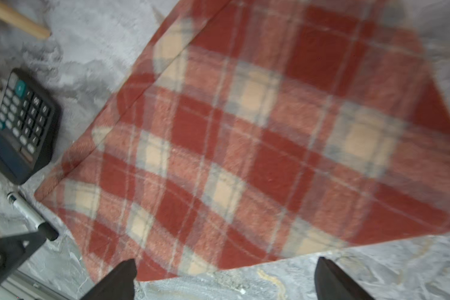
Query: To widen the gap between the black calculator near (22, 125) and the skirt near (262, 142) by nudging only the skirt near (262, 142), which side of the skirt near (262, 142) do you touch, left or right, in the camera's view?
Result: Left
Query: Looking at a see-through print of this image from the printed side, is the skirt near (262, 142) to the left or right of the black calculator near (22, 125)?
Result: Right
